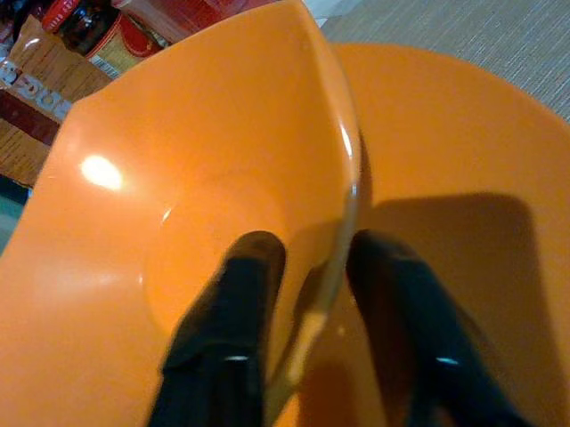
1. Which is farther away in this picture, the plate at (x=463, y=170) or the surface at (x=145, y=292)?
Between the plate at (x=463, y=170) and the surface at (x=145, y=292), the greater distance from the camera belongs to the surface at (x=145, y=292).
